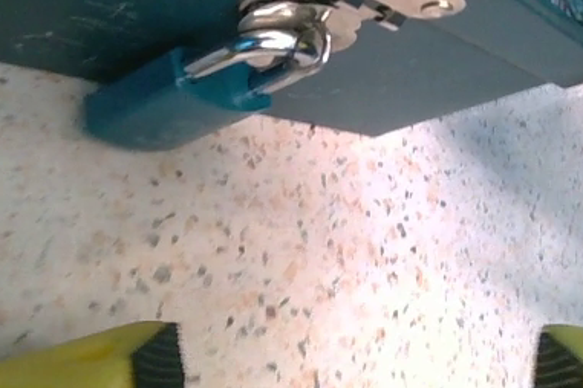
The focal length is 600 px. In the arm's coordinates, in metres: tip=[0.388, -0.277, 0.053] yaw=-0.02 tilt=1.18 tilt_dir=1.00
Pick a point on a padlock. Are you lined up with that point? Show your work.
Padlock: at (184, 95)
Going straight down, the gripper lands at: (196, 364)
Offset right in the picture ~ -0.029 m
Offset up in the picture ~ 0.037 m
Picture right, in the arm's axes = (cos(yaw), sin(yaw)) = (cos(-0.02), sin(-0.02)) = (1.000, -0.020)
Picture up, in the arm's axes = (-sin(yaw), cos(yaw)) = (0.020, 1.000)
Move = offset right * picture right + offset up * picture up = -0.029 * (1.000, -0.020) + 0.037 * (0.020, 1.000) = (-0.028, 0.038) m
Goal = tip + move = (0.388, -0.277) + (-0.028, 0.038) = (0.360, -0.239) m
Distance to move = sqrt((-0.028)**2 + 0.038**2) = 0.047 m
Lined up (within 0.02 m)? 0.047 >= 0.02, so no
